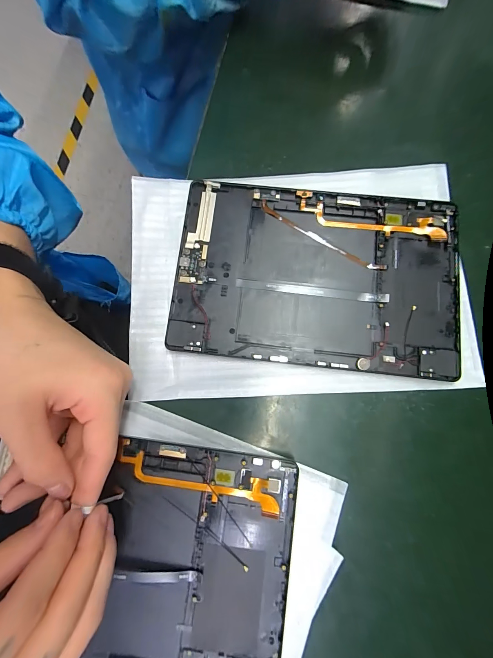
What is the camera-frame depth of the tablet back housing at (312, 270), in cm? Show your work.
Edge pixels: (176, 270), (460, 299)
Real size parallel to the image plane ≈ 24.4 cm
Apparent size = √((460 − 176)² + (299 − 270)²) = 285 px
Focal length ≈ 300 px
Depth = focal length × real size / apparent size = 300 × 24.4 / 285 = 25.7 cm
